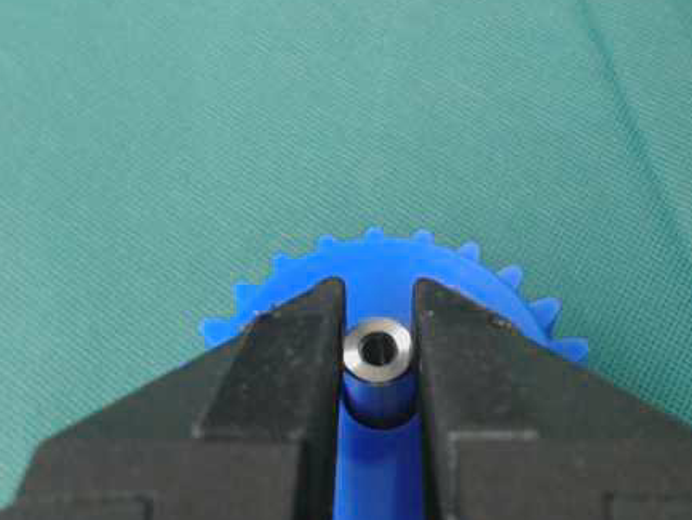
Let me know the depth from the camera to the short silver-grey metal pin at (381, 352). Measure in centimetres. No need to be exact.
15 centimetres
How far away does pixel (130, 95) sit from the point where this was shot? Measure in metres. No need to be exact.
0.26 metres
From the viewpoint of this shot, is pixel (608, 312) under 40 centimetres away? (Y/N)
Y
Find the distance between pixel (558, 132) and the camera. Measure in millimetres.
247 millimetres
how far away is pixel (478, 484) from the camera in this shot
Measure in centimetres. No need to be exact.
9 centimetres
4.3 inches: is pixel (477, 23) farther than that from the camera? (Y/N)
Y
